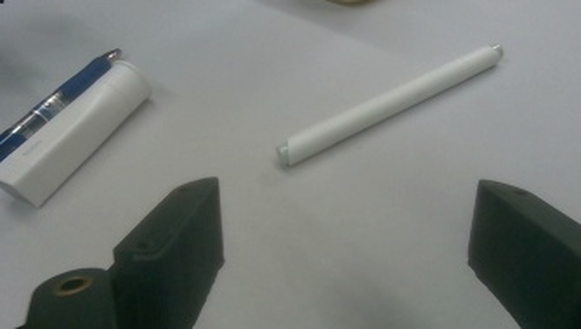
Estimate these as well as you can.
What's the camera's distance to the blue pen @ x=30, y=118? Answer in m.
0.223 m.
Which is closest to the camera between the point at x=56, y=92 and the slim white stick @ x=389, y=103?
The slim white stick @ x=389, y=103.
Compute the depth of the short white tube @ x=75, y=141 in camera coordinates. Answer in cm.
19.6 cm.
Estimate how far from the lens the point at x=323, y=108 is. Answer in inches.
8.4 in.
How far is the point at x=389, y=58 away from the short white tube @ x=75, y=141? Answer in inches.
7.3 in.
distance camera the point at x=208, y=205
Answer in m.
0.091 m.
